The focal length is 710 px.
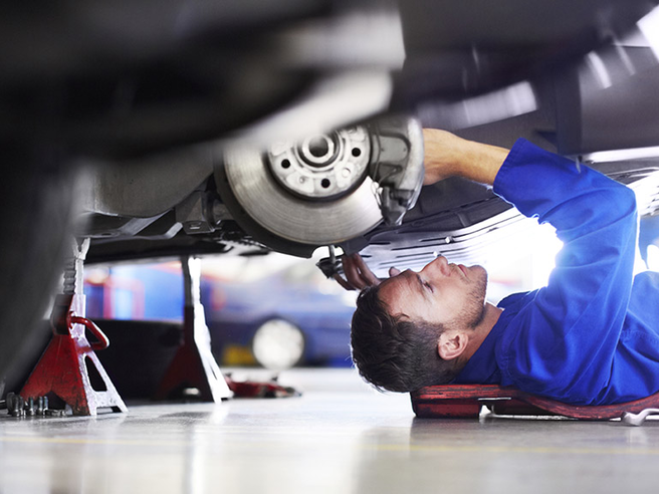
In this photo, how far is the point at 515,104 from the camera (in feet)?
3.62

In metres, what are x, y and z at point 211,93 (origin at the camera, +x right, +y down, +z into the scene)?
(-0.07, -0.09, 0.39)

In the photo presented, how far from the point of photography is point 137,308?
5.12m

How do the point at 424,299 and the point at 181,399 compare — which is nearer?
the point at 424,299

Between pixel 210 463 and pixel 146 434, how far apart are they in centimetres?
42

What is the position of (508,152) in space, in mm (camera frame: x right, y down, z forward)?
(351, -187, 1416)

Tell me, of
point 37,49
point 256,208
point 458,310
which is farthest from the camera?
point 458,310

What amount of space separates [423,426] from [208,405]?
88 centimetres

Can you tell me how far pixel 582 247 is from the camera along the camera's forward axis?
138cm

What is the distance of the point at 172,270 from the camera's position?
17.5 feet

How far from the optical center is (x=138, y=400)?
7.48 ft

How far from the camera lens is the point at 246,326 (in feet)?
17.8

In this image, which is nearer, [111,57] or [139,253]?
[111,57]

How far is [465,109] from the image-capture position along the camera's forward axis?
3.68 ft

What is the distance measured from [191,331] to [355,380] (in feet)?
6.56

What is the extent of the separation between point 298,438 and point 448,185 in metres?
0.77

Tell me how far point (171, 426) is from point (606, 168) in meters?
1.01

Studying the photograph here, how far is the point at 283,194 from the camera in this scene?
4.08 feet

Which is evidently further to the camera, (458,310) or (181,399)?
(181,399)

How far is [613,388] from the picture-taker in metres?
1.45

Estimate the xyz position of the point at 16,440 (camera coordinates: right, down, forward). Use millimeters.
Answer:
(-464, 287, 1026)

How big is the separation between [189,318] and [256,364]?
3.37 meters

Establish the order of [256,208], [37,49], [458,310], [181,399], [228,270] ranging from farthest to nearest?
1. [228,270]
2. [181,399]
3. [458,310]
4. [256,208]
5. [37,49]
